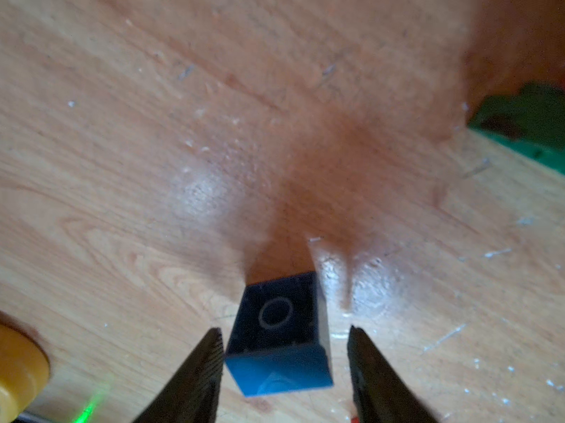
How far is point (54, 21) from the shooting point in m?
0.070

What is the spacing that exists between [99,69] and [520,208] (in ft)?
0.479

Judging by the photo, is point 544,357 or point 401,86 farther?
point 544,357

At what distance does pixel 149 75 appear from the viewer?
0.243 ft

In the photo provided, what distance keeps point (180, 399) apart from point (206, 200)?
57 millimetres

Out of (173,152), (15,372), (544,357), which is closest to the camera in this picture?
(173,152)

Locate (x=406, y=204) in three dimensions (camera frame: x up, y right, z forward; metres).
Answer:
(0.002, 0.044, 0.084)

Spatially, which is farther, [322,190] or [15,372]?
[15,372]

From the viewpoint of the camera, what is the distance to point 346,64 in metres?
0.068

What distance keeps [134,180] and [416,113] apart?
0.100 meters

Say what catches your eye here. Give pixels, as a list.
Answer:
- blue lego brick (277, 340)

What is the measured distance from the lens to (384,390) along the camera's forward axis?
0.206 ft

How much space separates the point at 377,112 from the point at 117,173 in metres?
0.094

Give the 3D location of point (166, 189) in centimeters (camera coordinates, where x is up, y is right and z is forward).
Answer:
(0.8, -4.4, 8.9)

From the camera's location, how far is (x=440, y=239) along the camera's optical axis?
0.289 feet

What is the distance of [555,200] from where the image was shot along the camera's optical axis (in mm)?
79

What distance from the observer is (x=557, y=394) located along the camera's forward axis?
11.5 centimetres

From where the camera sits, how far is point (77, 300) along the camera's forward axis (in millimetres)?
118
